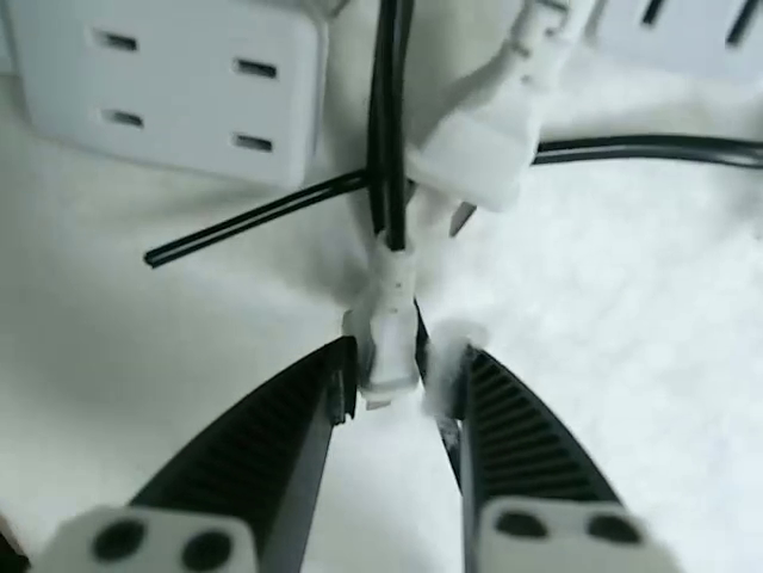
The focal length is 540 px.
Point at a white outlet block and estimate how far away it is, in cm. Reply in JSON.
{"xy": [167, 82], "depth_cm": 8.8}
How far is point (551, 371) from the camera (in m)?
0.143
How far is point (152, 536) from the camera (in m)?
0.072
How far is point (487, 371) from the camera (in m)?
0.117
